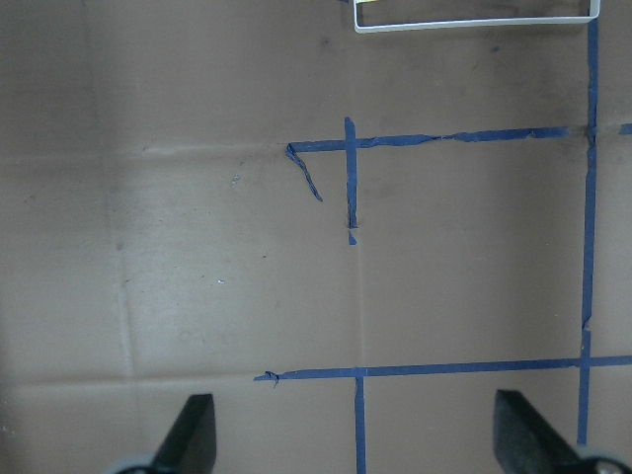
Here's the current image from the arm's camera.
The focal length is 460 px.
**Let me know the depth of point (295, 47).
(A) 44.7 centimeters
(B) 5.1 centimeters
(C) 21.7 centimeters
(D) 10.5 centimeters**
(A) 44.7 centimeters

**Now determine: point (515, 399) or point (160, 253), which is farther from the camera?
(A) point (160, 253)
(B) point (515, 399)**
(A) point (160, 253)

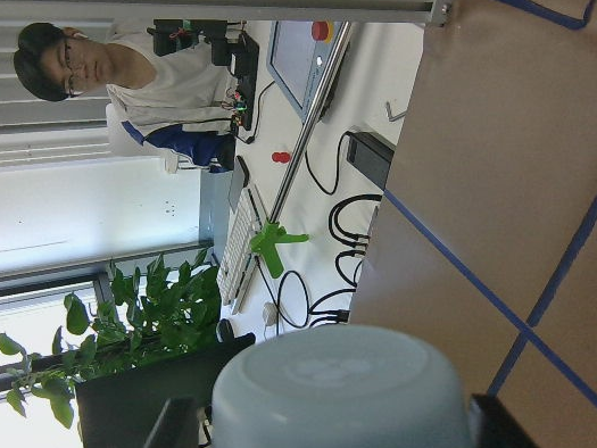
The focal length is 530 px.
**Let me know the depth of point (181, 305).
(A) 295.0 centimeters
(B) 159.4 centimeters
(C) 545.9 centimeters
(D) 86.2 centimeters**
(A) 295.0 centimeters

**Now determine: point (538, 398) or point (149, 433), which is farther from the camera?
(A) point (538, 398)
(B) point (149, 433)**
(B) point (149, 433)

